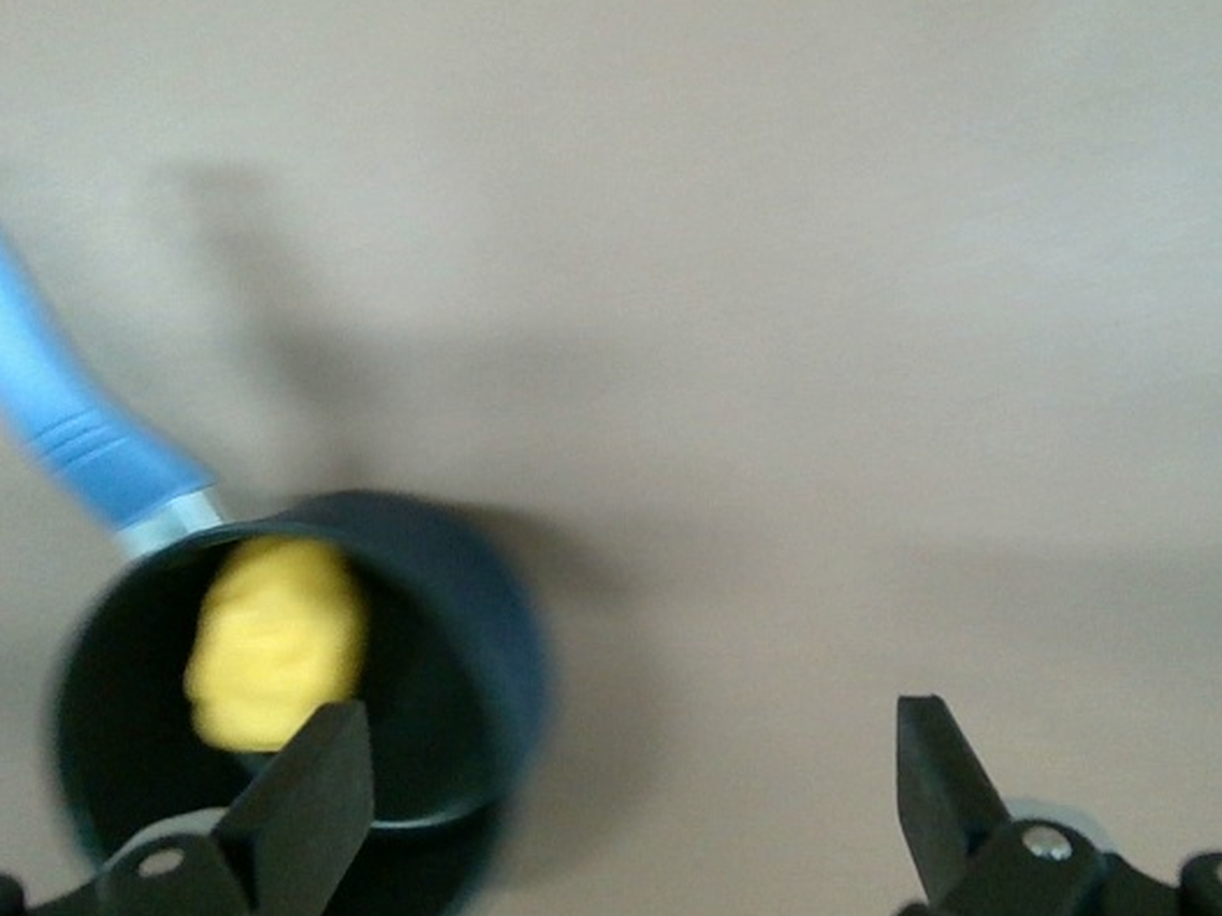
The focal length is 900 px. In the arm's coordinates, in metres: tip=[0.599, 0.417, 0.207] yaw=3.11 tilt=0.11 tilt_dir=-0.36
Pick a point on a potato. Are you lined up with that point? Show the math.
Potato: pixel (277, 638)
Where the gripper would land: (715, 492)
Gap right in the picture ≈ -0.153 m
Gap up in the picture ≈ -0.041 m
Picture right, in the arm's axes = (cos(yaw), sin(yaw)) = (cos(3.11), sin(3.11)) = (-1.000, 0.032)
Picture up, in the arm's axes = (-sin(yaw), cos(yaw)) = (-0.032, -1.000)
Move = gap right * picture right + gap up * picture up = -0.153 * (-1.000, 0.032) + (-0.041) * (-0.032, -1.000) = (0.154, 0.036) m
New position = tip + move = (0.599, 0.417) + (0.154, 0.036) = (0.753, 0.453) m
Length of the move = sqrt(0.154^2 + 0.036^2) = 0.158 m
Lined up (within 0.02 m)? 0.158 >= 0.02, so no
